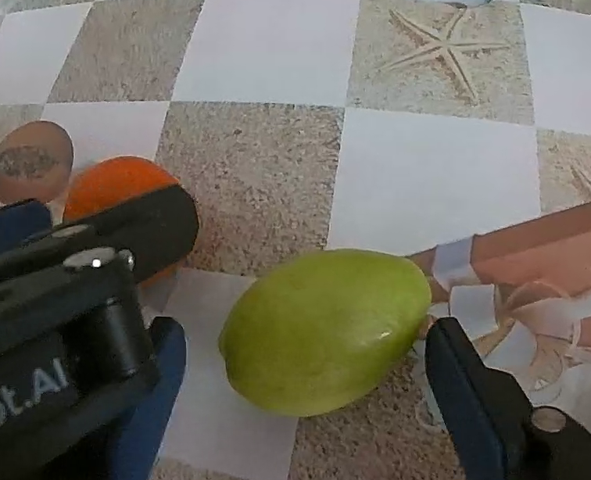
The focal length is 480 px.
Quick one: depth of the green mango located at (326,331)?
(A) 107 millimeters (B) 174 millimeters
A
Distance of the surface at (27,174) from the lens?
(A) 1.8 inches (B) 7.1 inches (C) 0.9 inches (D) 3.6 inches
B
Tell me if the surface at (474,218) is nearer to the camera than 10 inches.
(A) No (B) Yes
B
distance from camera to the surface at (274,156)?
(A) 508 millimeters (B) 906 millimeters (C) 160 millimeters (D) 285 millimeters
C
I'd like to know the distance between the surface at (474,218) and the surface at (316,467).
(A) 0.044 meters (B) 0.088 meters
B
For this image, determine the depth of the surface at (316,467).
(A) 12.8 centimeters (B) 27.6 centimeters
A
